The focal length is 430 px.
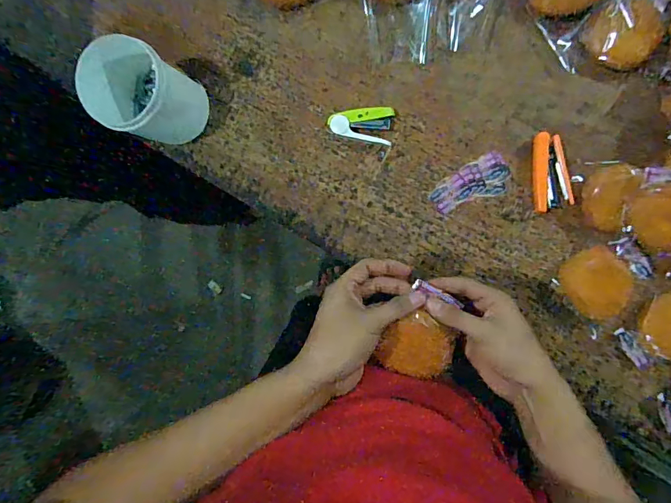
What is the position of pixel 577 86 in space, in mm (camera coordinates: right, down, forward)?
(311, -211, 535)

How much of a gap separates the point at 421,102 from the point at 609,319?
37.2 cm

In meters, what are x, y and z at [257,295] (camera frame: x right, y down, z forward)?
(-0.106, 0.060, 0.594)

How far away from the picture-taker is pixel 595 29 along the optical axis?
0.52 meters

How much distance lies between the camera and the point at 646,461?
1.734 ft

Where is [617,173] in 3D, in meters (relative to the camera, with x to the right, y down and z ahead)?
(0.340, -0.094, 0.501)

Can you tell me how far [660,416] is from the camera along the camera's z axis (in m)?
0.52

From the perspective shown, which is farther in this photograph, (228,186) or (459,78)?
(228,186)

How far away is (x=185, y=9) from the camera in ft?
2.09

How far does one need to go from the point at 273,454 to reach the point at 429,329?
18.1cm

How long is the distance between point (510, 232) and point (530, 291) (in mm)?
82

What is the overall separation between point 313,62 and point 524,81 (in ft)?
0.93

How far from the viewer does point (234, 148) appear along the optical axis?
62.6 cm

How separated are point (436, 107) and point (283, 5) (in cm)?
25.5

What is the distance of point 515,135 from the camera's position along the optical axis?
55.4cm

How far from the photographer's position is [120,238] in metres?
0.58

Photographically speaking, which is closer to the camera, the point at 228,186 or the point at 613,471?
the point at 613,471

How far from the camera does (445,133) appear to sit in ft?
1.87

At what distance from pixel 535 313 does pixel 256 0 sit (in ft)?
1.89

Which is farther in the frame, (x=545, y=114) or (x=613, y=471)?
(x=545, y=114)

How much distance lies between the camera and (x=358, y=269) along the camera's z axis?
0.43 meters
